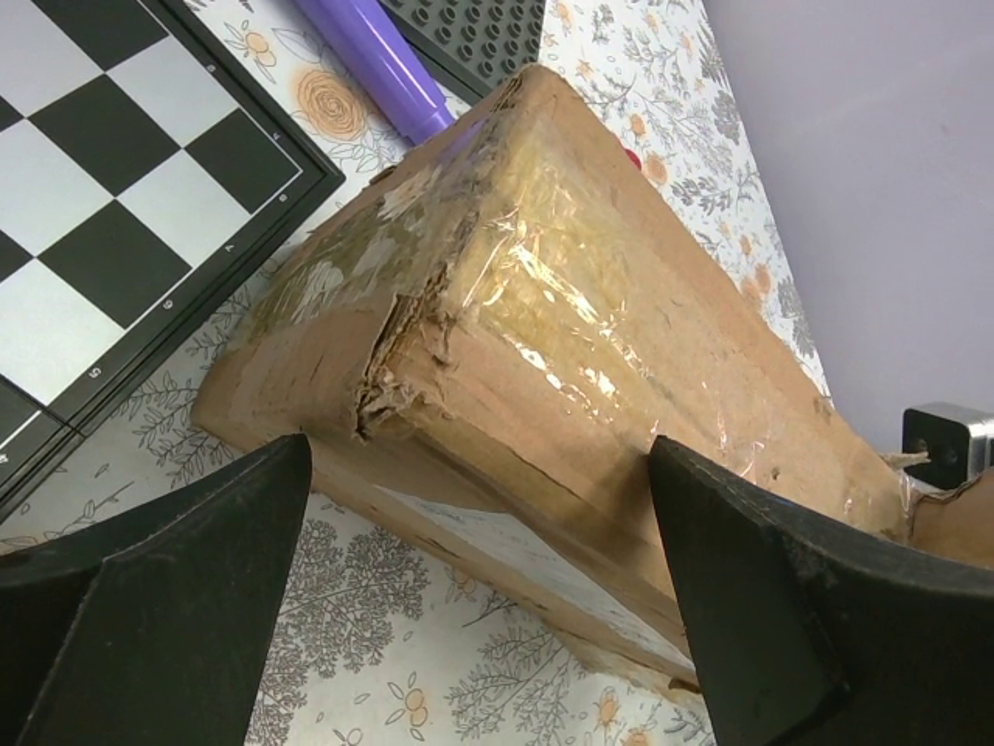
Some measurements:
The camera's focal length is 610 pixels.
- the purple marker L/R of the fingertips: left
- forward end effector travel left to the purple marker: 24.3 cm
